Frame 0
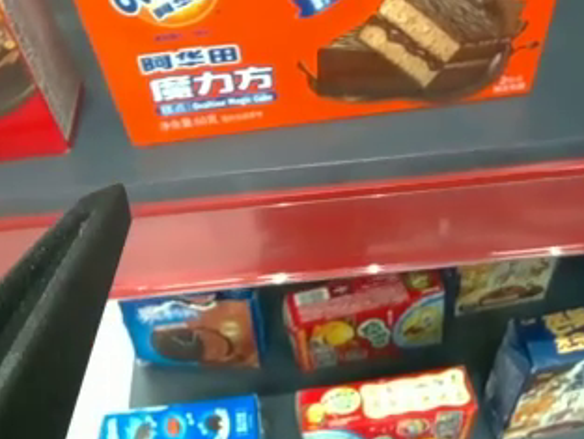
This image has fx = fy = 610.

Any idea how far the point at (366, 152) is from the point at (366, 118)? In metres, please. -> 0.022 meters
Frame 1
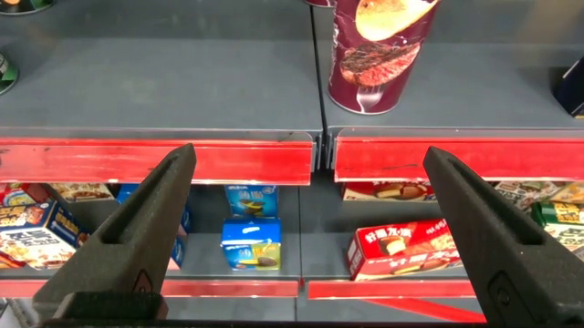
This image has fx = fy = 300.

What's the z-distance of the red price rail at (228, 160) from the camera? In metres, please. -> 0.248 meters
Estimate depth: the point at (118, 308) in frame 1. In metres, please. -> 0.060 meters
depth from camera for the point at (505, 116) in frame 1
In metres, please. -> 0.260 meters
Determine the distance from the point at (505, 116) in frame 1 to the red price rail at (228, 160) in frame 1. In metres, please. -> 0.244 meters
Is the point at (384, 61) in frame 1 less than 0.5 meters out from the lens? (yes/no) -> yes
